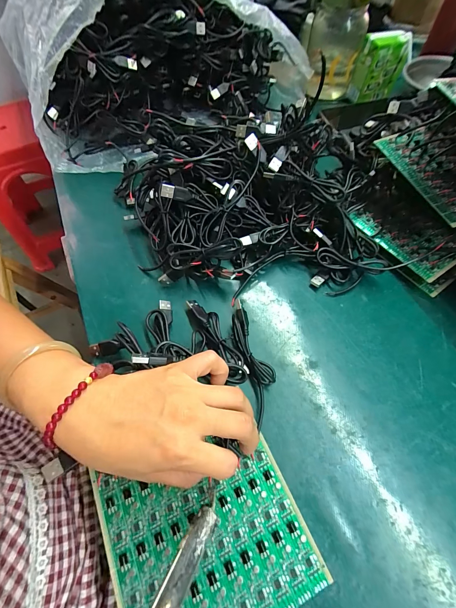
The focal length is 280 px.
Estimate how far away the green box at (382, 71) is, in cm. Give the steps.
Edge pixels: (395, 30), (366, 102)
True span ≈ 13.4 cm
Apparent span = √((395 - 366)² + (102 - 30)²) = 78 px
Distance = focal length · true span / apparent span = 280 · 13.4 / 78 = 48.1 cm
